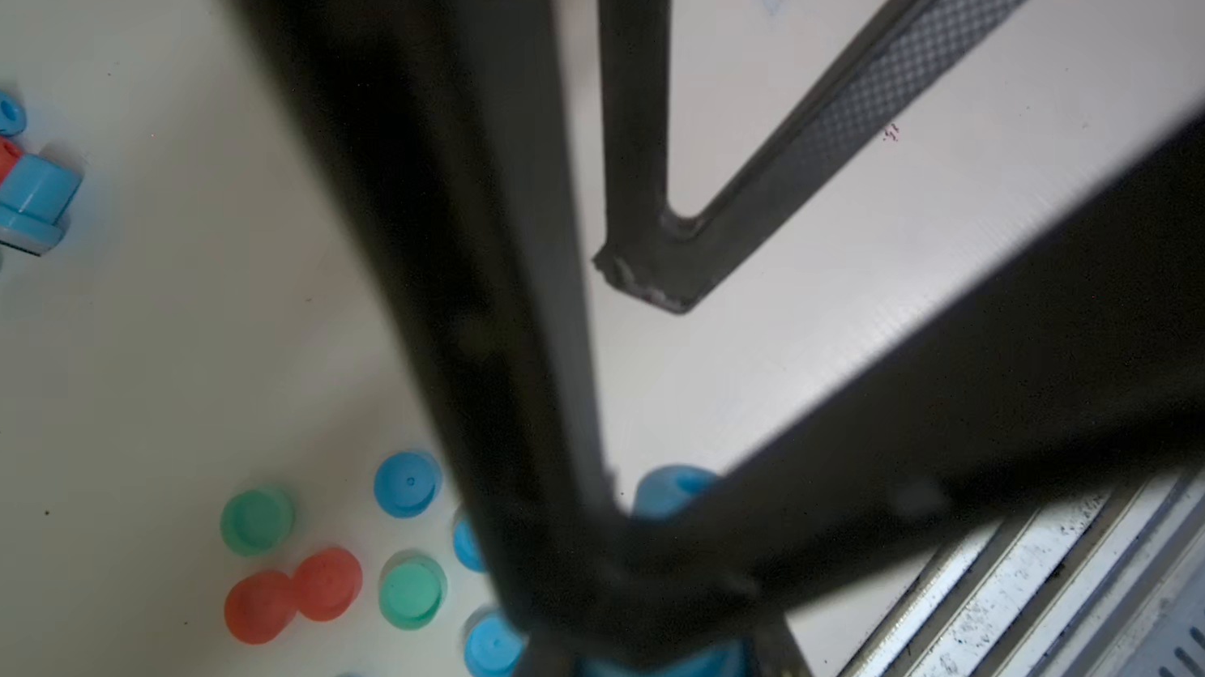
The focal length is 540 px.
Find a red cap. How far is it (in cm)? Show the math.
Location: (326, 582)
Opposite edges: (304, 560), (348, 605)
Size in pixels = sqrt((348 - 304)^2 + (605 - 560)^2) = 63 px
Actual size ≈ 2.6 cm
Depth = focal length * actual size / size in pixels = 540 * 2.6 / 63 = 22.3 cm
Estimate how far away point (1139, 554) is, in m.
0.245
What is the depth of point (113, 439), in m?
0.234
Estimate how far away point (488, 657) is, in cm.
23.4
